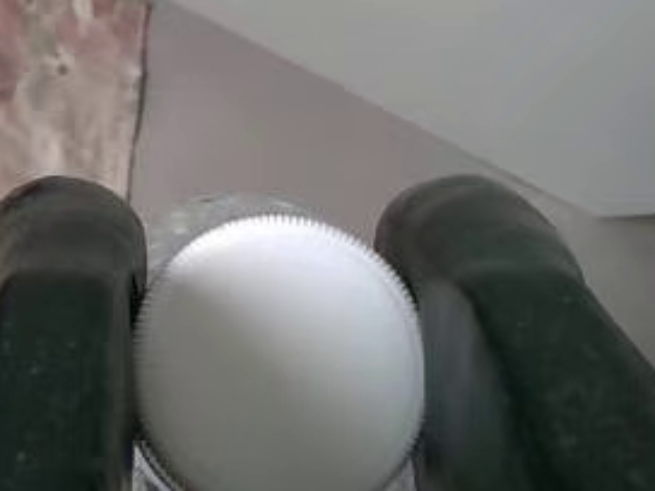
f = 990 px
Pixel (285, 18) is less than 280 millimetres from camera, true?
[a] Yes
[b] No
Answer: b
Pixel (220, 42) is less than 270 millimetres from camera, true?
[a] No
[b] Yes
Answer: a
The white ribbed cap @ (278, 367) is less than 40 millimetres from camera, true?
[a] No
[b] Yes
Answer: a
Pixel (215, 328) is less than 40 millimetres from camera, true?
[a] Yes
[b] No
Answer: b
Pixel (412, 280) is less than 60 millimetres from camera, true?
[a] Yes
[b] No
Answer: b
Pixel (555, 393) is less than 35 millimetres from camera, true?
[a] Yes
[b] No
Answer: b
